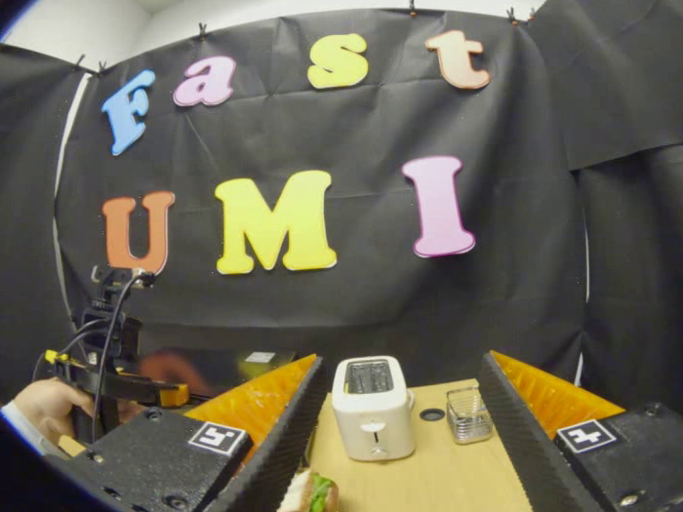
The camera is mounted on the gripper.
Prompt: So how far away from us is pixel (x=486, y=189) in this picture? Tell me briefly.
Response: It's roughly 77.3 cm from the lens.

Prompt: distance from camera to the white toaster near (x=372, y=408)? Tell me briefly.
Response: That's 43.8 cm.

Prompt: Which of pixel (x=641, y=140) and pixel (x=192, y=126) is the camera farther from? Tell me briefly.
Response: The farther one is pixel (x=192, y=126).

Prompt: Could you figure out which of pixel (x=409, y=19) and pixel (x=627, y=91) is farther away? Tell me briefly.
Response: Farther: pixel (x=409, y=19)

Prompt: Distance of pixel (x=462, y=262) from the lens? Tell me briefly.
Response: Close to 79.1 cm.

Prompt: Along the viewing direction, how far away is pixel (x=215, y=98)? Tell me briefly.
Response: Approximately 85.2 cm.

